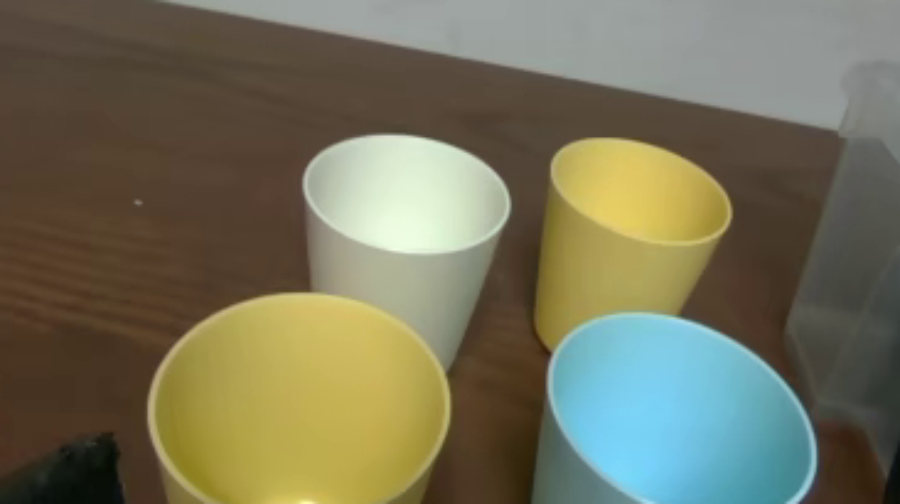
Prompt: Estimate how much forward motion is left before the fingertips draw even with the yellow cup located at x=640, y=207.
Response: ~247 mm

Prompt: What's the camera depth reading for the blue cup located at x=677, y=446?
Response: ~271 mm

Prompt: Is the blue cup located at x=677, y=446 further left than the gripper is?
Response: no

Prompt: Tell me if the yellow cup located at x=640, y=207 is further right than the fingers.
Response: yes

